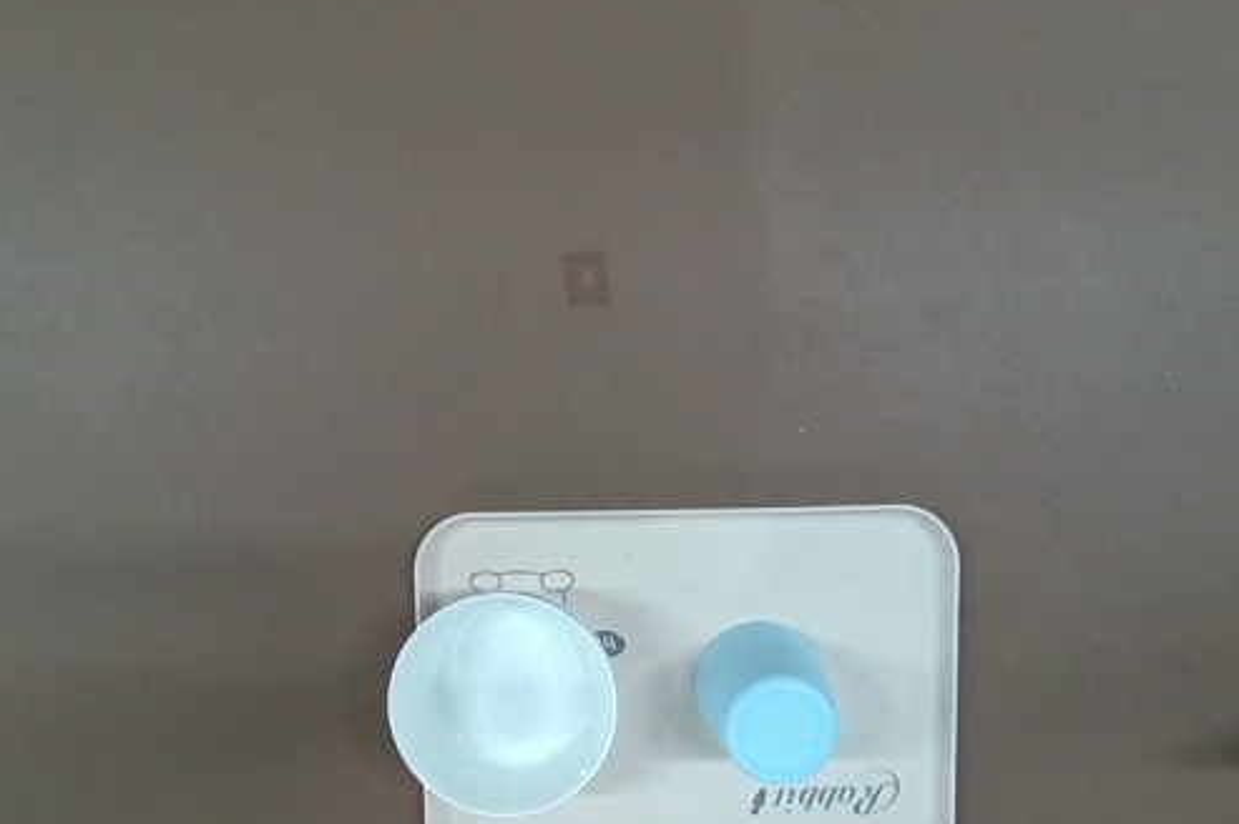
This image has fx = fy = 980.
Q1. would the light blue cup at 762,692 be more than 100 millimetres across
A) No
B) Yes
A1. A

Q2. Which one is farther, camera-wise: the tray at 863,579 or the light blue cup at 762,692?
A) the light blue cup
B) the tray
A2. B

